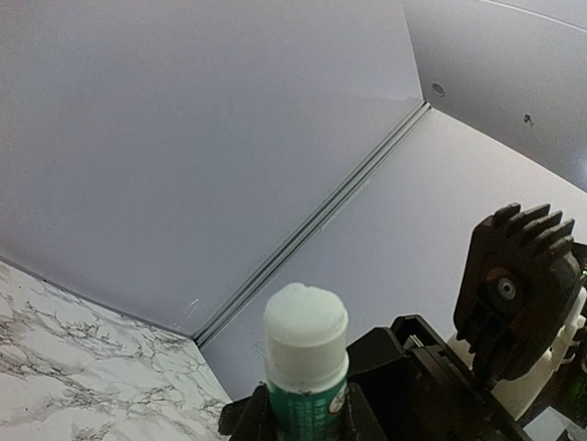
<question>Estimate how far from the lens the spot at pixel (545, 275) is. Report lengths in cm. Leave out the unit.</question>
<answer>7.1</answer>
<question>What's the camera depth reading for the spot at pixel (473, 153)? Report lengths in cm. Leave out the unit.</question>
<answer>80.9</answer>
<question>Estimate depth: the spot at pixel (46, 355). Report lengths in cm. Leave out the unit.</question>
<answer>35.9</answer>
<question>Range to the spot at pixel (330, 208)? Report lengths in cm. Leave out the unit.</question>
<answer>90.2</answer>
<question>I want to know how far the spot at pixel (486, 123) is from the camera. Report lengths in cm. Leave out the unit.</question>
<answer>213.4</answer>
<question>nearer the camera? the spot at pixel (534, 135) or the spot at pixel (54, 370)</question>
<answer>spot at pixel (54, 370)</answer>
